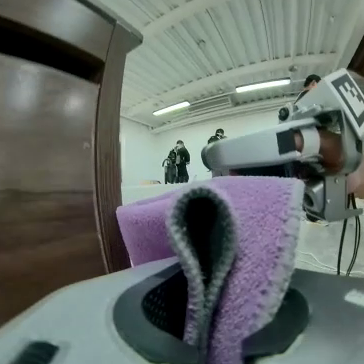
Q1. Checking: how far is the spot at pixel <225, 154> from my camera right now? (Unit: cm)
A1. 11.4 centimeters

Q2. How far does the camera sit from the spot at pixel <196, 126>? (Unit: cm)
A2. 484.4 centimeters

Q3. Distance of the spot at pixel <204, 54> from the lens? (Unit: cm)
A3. 231.6 centimeters

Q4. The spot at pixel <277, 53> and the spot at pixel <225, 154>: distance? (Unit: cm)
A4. 359.0 centimeters

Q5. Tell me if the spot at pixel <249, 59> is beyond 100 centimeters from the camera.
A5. yes

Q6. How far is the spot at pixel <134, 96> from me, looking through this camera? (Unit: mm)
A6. 3800 millimeters

